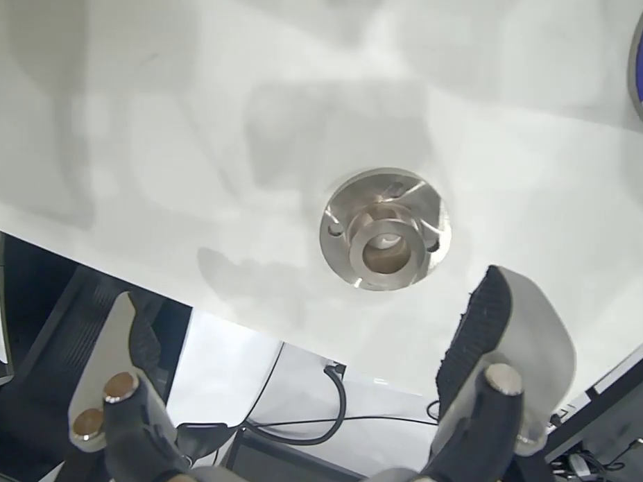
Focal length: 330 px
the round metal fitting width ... 5.6 cm
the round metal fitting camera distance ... 12.8 cm
